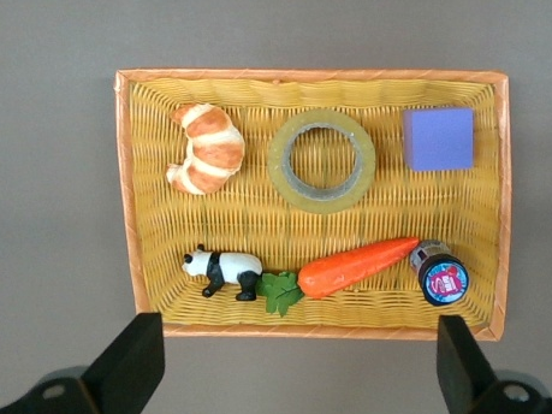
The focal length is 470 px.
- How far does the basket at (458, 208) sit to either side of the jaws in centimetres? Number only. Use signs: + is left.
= -15.6
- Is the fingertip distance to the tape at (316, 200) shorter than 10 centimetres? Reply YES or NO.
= NO
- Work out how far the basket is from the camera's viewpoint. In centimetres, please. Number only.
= 53.0
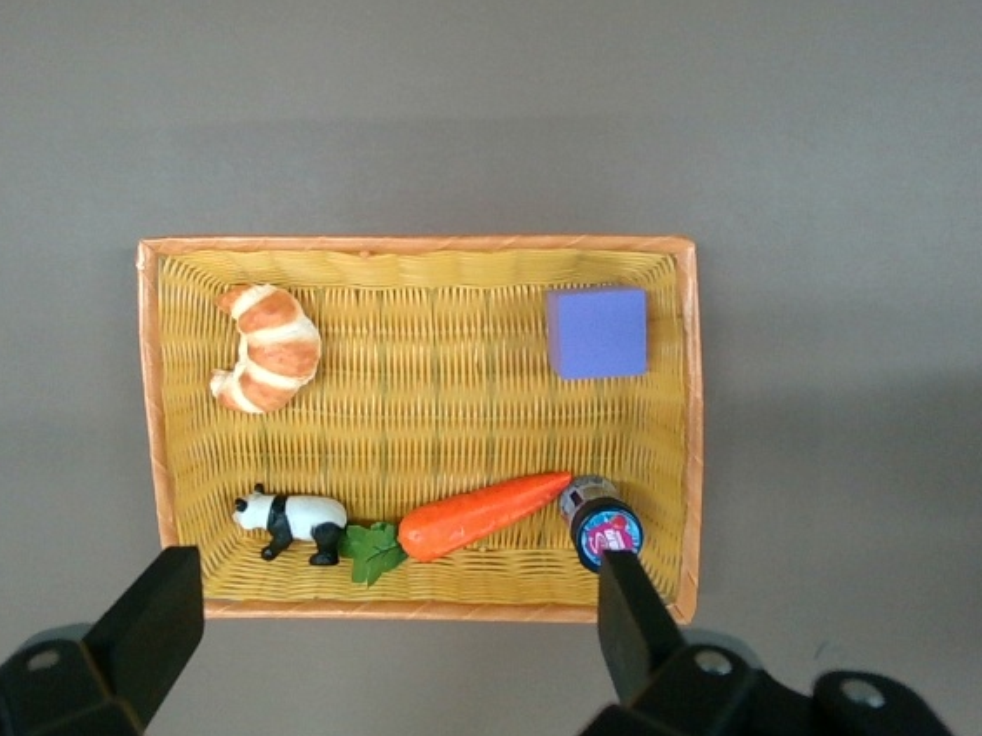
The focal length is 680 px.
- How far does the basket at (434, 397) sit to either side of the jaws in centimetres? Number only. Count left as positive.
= -0.3
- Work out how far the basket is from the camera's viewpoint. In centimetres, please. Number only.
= 54.2
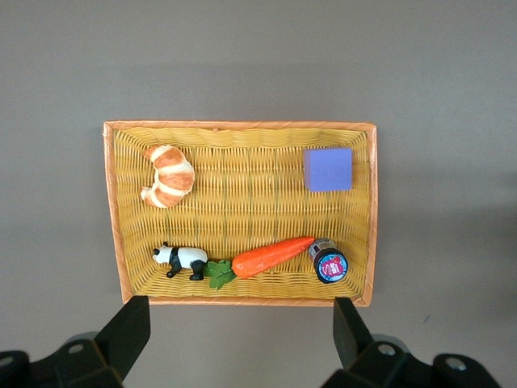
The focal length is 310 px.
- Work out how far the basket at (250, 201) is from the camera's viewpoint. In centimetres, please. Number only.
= 52.4
